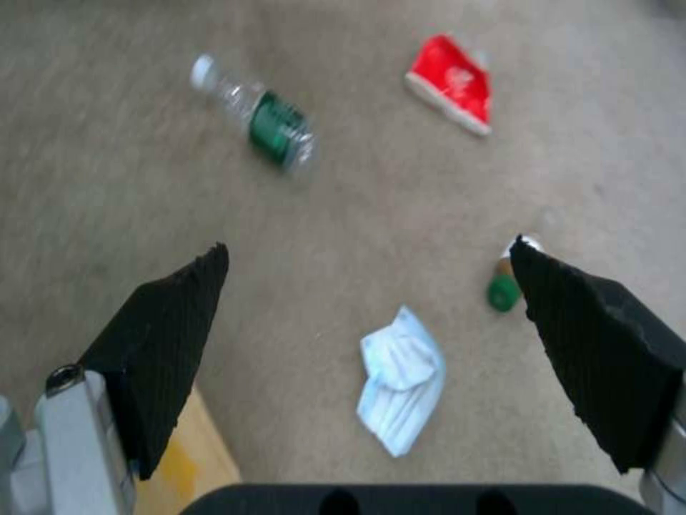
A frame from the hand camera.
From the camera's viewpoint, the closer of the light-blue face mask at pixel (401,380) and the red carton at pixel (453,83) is the light-blue face mask.
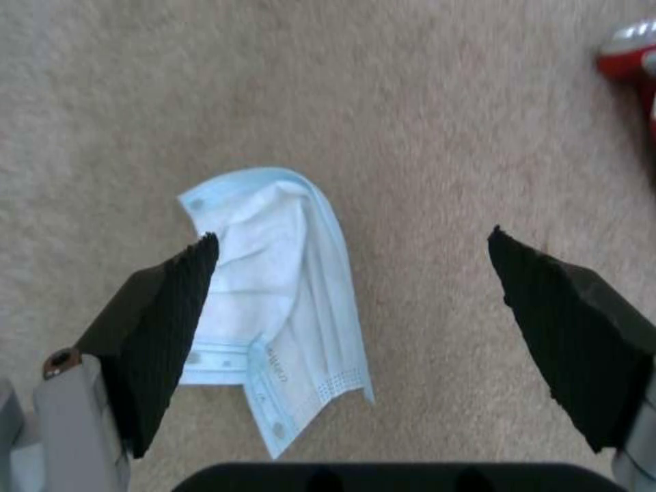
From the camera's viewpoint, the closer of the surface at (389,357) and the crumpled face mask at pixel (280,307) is the crumpled face mask at pixel (280,307).
